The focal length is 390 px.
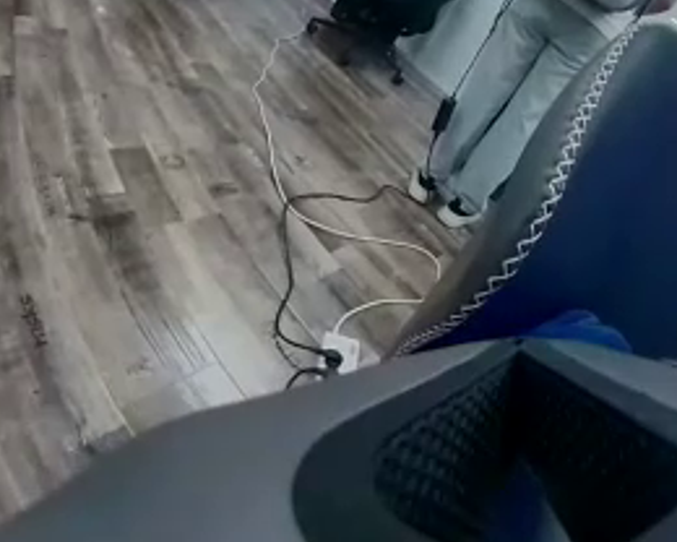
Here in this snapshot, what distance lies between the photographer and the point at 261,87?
5.087 feet

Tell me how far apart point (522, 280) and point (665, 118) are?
0.558 ft

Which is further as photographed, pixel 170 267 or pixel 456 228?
pixel 456 228

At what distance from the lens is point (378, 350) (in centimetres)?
99.7

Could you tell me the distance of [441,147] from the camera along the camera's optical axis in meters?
1.32

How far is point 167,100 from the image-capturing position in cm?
125.2

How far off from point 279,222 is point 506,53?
861mm

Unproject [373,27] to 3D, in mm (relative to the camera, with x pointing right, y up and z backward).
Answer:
(130, 1597, -2356)

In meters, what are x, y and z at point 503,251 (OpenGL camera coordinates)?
(0.076, 0.007, -0.178)

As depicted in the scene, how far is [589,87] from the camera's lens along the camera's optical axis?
0.18 meters

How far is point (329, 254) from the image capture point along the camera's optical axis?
1.14 meters

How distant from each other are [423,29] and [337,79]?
761 millimetres

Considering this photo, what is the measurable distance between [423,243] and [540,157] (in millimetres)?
1162

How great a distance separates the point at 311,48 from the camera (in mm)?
2050

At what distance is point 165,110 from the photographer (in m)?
1.22

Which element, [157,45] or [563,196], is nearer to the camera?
[563,196]

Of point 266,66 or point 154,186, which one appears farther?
point 266,66

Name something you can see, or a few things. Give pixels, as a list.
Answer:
- white cable [331, 230]
